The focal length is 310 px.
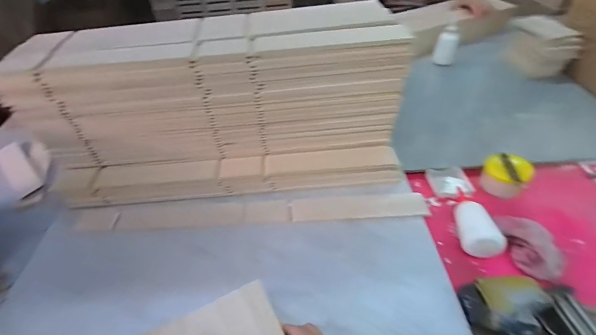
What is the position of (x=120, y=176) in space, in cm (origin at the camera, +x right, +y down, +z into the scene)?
(-39.9, 1.9, 66.4)

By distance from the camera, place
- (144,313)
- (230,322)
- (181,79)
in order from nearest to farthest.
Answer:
(230,322)
(181,79)
(144,313)

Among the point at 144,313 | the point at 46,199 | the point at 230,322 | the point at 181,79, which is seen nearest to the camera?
the point at 230,322

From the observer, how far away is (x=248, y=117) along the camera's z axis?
0.618m

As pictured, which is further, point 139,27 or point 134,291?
point 139,27

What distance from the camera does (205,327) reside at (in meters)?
0.441

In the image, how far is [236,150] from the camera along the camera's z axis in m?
0.684

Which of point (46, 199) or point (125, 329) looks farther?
point (46, 199)

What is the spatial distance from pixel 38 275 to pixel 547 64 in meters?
1.356

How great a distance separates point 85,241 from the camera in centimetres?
62.8

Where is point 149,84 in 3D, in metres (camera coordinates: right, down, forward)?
(-0.264, -0.147, 0.521)

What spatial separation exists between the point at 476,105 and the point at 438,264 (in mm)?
485

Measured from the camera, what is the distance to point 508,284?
0.497m

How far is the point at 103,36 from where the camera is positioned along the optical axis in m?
0.644

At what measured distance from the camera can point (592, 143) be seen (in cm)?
76.4

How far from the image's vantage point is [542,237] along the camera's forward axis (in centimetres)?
57.4

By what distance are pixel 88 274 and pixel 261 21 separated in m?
0.623

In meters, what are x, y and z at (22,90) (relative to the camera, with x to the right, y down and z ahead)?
(-0.499, -0.140, 0.519)

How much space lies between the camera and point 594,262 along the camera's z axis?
58.4cm

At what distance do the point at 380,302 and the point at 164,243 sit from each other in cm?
45.9

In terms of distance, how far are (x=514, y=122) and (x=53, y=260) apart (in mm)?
1099

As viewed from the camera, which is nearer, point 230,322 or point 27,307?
point 230,322

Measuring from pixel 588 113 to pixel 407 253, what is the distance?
25.47 inches
